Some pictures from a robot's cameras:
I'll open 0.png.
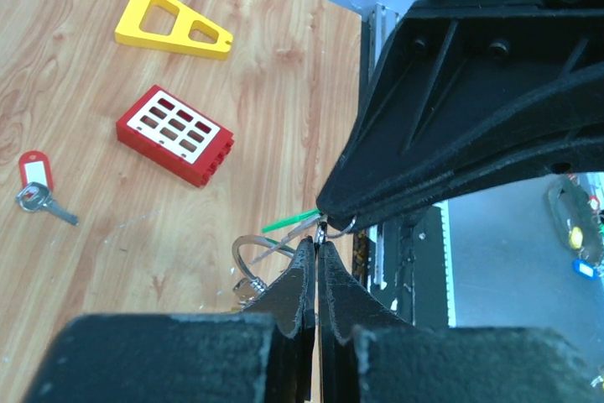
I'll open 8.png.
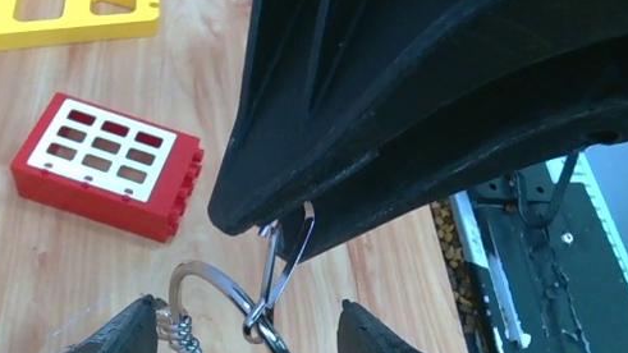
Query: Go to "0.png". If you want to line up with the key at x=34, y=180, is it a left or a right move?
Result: left
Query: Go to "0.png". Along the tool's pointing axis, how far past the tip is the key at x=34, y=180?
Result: 14.0 cm
